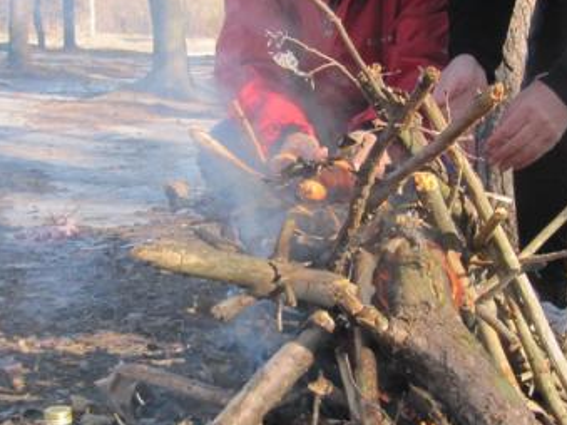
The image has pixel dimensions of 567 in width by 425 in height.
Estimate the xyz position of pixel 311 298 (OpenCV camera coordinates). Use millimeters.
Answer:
(64, 191, 1988)

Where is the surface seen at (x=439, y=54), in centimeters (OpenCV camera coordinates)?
(55, -56, 321)

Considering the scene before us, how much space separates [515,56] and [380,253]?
291 cm

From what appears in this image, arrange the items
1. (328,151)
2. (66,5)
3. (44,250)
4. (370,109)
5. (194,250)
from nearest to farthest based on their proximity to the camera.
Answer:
(194,250)
(328,151)
(370,109)
(44,250)
(66,5)

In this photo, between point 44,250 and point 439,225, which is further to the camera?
point 44,250

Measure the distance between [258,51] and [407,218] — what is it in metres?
1.49

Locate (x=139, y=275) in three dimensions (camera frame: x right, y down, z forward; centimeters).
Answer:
(-67, 30, 425)

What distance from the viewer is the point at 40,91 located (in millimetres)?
17118

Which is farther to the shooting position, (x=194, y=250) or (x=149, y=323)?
(x=149, y=323)

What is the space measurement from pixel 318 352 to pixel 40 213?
4037mm

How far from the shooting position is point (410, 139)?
2.11m

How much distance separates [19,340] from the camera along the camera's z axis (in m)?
3.40

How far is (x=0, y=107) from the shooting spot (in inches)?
523

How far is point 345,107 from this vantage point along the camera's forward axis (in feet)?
10.9

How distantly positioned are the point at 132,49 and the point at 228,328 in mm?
39222

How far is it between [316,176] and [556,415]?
853 mm

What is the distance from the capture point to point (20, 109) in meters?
13.0

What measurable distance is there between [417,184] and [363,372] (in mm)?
456

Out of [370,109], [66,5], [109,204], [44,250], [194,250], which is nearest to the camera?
[194,250]

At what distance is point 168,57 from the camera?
15.7m

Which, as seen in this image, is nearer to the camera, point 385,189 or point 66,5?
point 385,189

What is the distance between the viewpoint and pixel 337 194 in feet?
8.05

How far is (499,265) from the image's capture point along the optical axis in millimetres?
2149
